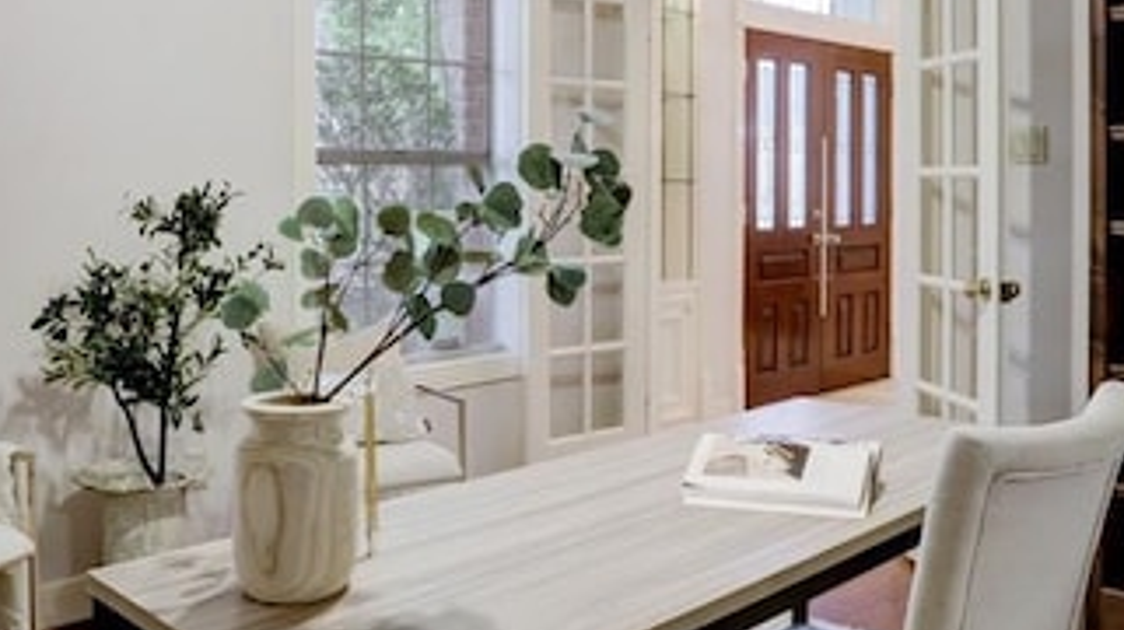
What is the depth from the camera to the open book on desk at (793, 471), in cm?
183.2
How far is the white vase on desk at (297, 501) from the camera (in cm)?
143.0
